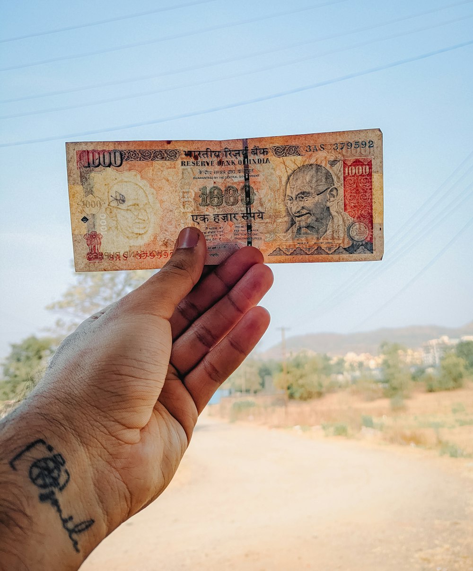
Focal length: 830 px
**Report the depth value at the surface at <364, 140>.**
approx. 45.9 cm

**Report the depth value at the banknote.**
approx. 46.8 cm

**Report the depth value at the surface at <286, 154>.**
approx. 46.5 cm

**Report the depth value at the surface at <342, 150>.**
approx. 46.2 cm

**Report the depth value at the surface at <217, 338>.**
approx. 41.2 cm

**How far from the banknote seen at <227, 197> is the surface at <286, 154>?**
approx. 4.1 cm

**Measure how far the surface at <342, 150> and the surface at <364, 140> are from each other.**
approx. 1.3 cm

